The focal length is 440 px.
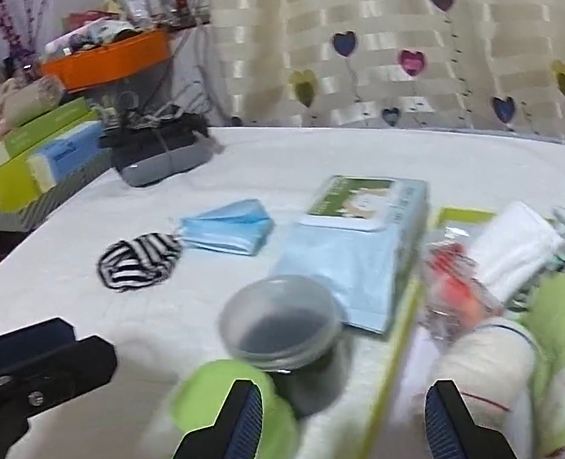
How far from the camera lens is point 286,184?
1.705ft

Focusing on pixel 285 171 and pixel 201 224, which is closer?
pixel 201 224

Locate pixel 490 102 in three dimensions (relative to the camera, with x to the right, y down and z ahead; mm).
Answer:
(348, -228, 675)

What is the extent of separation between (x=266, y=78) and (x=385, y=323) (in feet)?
2.025

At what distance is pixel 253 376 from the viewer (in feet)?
0.674

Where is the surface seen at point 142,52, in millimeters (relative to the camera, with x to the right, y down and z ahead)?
(-307, -384, 867)

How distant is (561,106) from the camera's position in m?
0.655

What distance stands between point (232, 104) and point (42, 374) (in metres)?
0.703

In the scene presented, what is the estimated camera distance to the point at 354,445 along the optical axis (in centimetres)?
22.2

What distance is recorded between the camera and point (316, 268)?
0.929 feet

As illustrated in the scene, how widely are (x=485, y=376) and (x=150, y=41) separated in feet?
3.038

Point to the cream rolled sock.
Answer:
(486, 367)

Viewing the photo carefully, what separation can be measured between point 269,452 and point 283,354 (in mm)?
50

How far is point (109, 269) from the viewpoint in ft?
1.355

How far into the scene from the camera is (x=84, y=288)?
0.416 metres

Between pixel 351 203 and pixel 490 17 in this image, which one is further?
pixel 490 17

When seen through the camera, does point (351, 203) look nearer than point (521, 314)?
No

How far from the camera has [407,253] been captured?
0.291 metres
